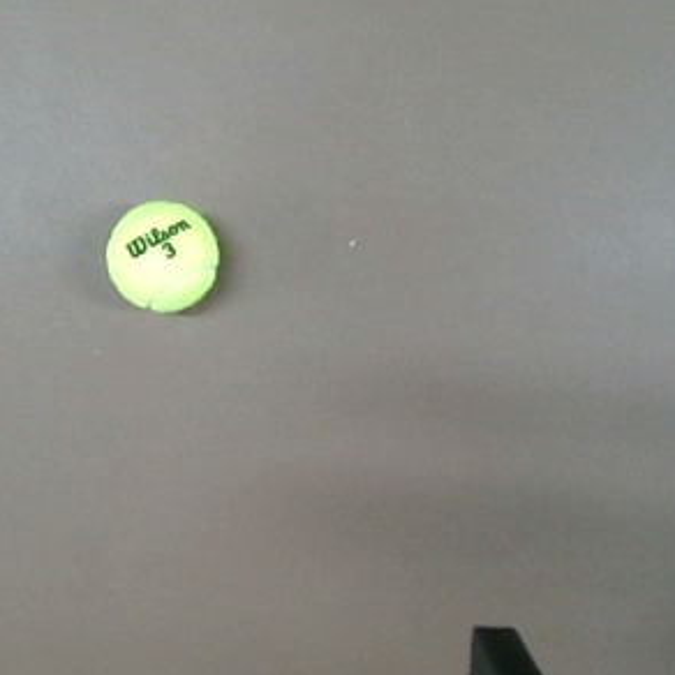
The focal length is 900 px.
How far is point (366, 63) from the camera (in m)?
0.586
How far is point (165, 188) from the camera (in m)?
0.589
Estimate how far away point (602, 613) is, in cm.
61.8
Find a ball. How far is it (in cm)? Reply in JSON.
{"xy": [160, 248], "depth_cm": 53.1}
